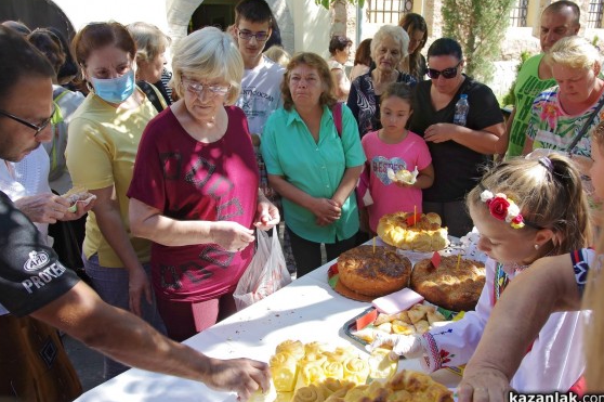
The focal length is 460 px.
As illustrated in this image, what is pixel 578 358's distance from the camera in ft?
4.59

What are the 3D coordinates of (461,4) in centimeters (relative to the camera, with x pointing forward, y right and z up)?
(1334, 459, 564)

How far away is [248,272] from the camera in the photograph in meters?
2.25

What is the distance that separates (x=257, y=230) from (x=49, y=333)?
3.40ft

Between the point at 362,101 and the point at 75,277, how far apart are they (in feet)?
10.4

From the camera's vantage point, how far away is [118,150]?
2239 mm

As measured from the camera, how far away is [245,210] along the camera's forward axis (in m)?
2.26

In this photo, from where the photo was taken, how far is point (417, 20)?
4944 mm

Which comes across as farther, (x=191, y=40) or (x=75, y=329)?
(x=191, y=40)

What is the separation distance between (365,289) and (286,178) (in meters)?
1.08

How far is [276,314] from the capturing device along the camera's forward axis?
2.08 metres

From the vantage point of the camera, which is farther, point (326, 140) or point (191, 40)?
point (326, 140)

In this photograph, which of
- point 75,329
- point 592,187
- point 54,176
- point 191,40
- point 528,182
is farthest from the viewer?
point 54,176

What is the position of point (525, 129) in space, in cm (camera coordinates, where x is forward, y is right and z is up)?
(334, 162, 52)

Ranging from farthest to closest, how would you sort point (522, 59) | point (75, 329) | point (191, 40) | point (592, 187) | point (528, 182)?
point (522, 59) > point (592, 187) > point (191, 40) > point (528, 182) > point (75, 329)

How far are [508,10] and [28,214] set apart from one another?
1477 centimetres

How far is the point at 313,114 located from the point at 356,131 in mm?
306

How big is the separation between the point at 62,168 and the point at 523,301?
3001mm

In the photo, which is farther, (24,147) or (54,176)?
(54,176)

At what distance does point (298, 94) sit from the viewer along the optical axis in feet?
9.56

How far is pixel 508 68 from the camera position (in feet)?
49.3

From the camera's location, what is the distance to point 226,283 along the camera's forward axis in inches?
87.6

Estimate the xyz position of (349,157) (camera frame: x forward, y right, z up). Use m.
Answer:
(3.01, 0.31, 0.28)
